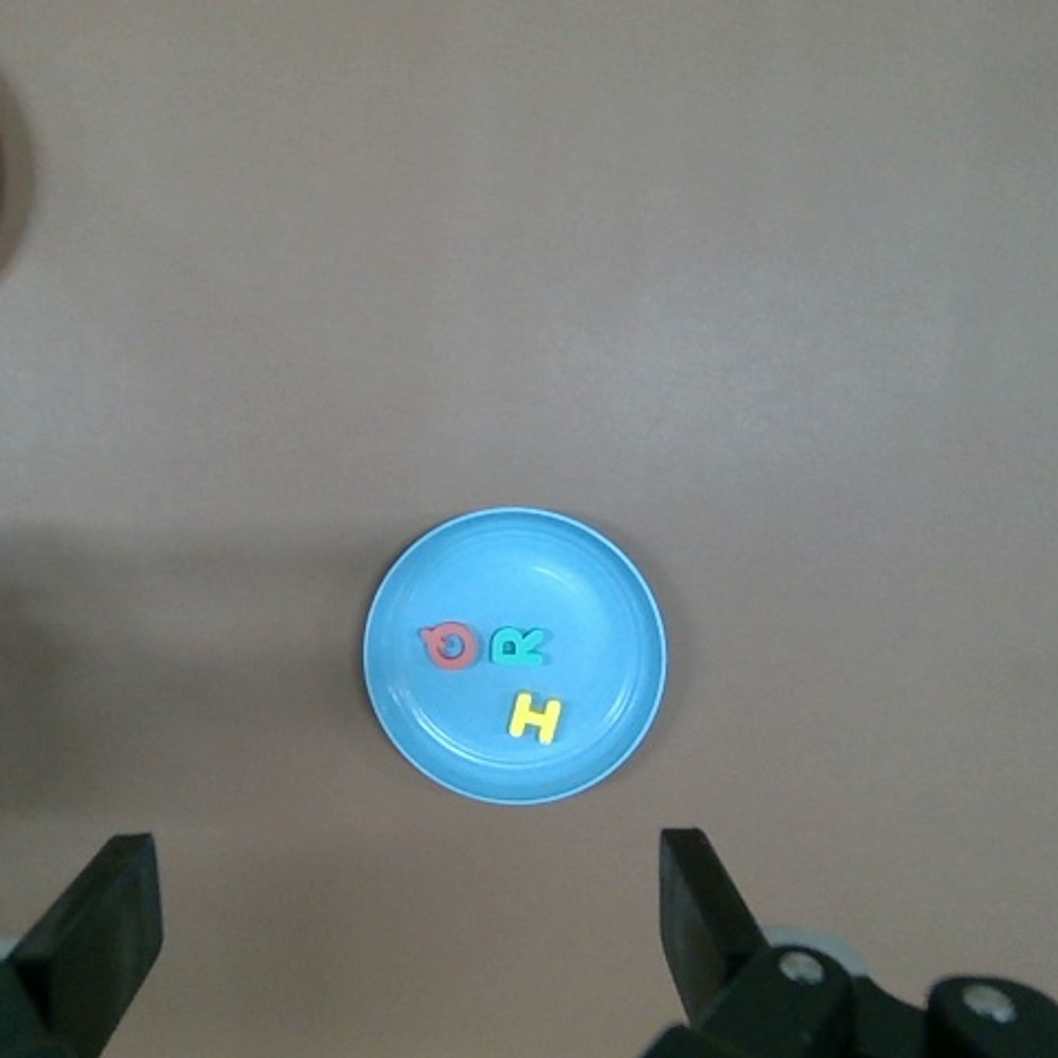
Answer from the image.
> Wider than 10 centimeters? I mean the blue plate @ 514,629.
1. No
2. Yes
2.
